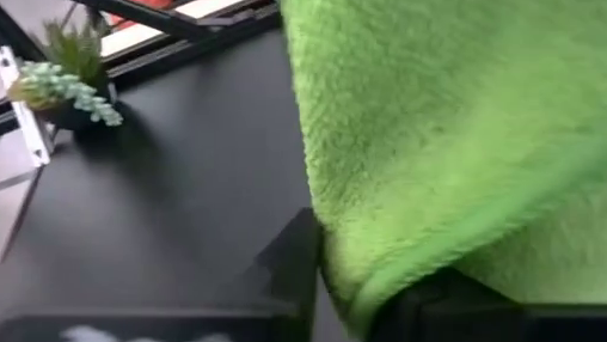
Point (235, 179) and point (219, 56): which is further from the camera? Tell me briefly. Of point (235, 179) and point (219, 56), the camera is farther from point (219, 56).
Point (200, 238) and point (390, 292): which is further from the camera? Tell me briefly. Of point (200, 238) and point (390, 292), the camera is farther from point (200, 238).
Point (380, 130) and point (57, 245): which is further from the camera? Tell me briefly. Of point (380, 130) and point (57, 245), the camera is farther from point (57, 245).
